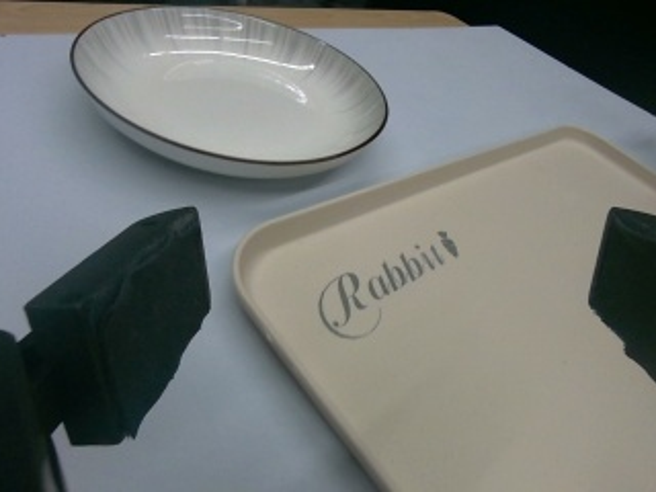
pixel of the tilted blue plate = Tilted blue plate not visible
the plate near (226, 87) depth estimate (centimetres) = 32
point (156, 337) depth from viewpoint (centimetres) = 7
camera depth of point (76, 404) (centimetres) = 6
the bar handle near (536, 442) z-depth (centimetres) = Not found
